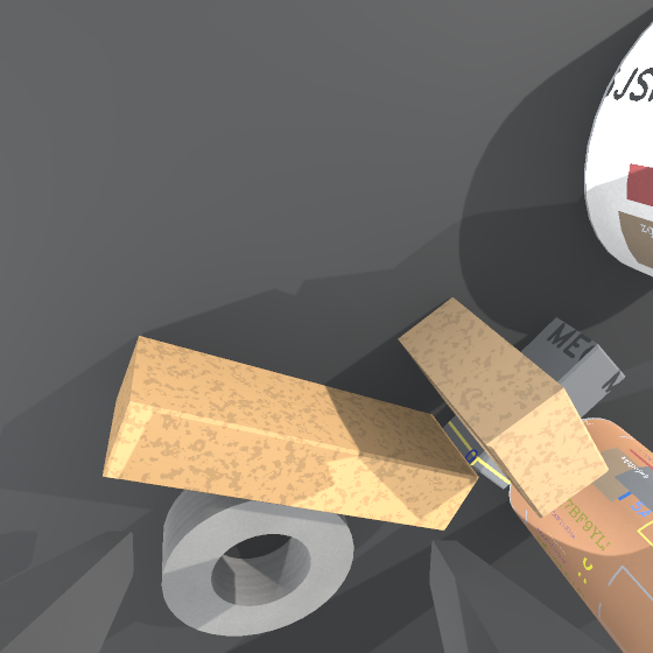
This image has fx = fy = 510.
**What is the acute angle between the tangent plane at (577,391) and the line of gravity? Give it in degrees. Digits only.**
90

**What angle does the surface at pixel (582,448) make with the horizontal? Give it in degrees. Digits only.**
0

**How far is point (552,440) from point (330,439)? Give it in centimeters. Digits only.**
5.3

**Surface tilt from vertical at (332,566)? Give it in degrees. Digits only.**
90

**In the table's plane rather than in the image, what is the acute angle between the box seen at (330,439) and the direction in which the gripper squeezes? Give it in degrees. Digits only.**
24

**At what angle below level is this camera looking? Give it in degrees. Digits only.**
60

